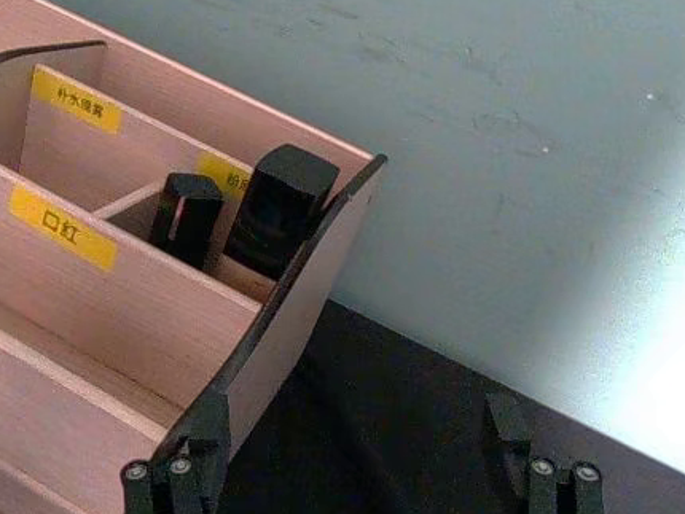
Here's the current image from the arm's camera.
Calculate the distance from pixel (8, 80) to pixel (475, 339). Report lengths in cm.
approximately 32.8 centimeters

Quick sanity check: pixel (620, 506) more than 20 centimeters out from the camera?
yes

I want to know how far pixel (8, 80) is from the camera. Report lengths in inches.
approximately 10.8 inches

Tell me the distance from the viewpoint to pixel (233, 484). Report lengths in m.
approximately 0.287 meters

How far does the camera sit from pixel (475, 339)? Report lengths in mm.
approximately 445 millimeters

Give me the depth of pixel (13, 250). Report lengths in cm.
approximately 25.0 centimeters

